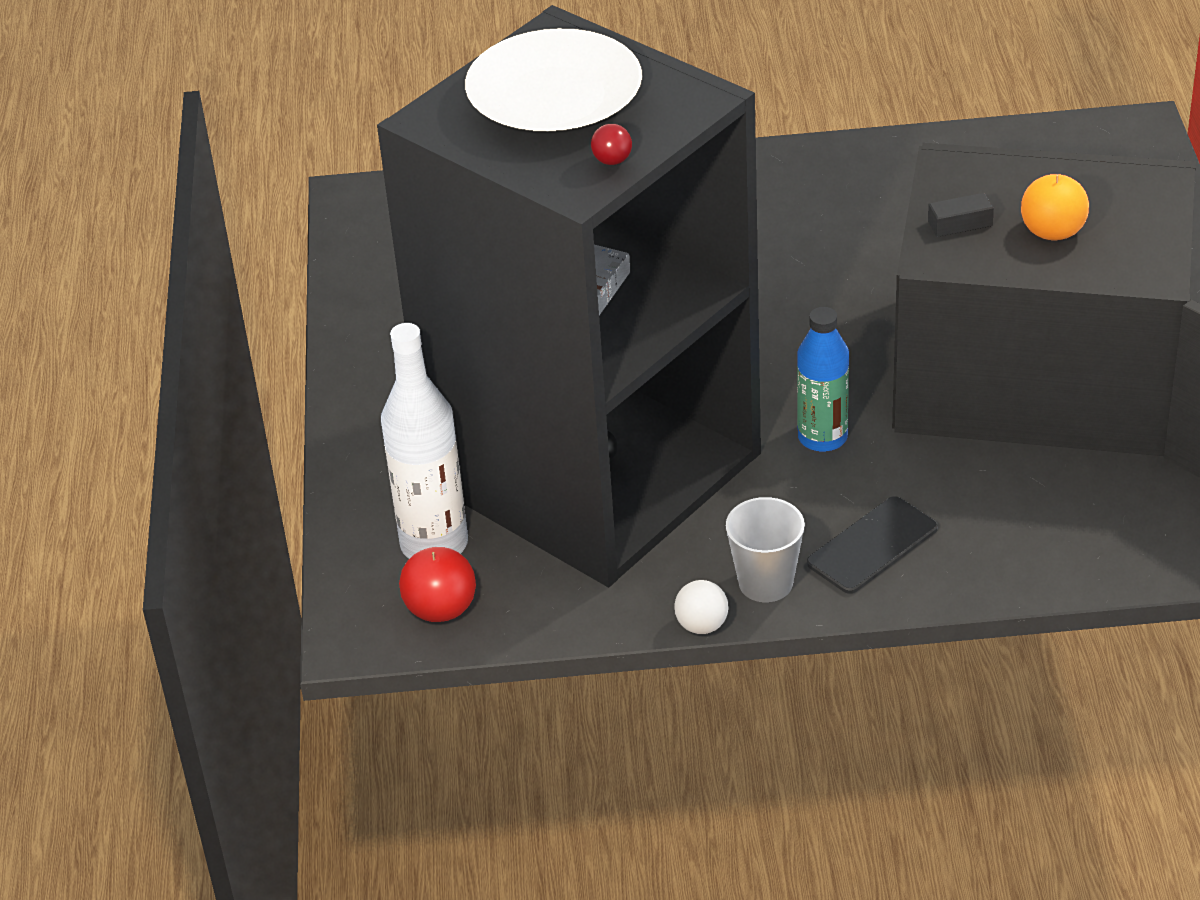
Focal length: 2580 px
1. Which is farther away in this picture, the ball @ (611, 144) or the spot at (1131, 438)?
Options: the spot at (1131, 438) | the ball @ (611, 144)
the spot at (1131, 438)
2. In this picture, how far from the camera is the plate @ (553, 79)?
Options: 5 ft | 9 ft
9 ft
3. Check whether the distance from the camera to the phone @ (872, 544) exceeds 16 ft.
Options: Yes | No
No
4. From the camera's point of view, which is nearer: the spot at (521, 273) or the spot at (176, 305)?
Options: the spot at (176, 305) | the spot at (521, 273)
the spot at (521, 273)
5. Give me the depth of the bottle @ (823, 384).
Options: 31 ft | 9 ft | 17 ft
9 ft
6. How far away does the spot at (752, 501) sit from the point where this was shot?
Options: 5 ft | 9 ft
9 ft
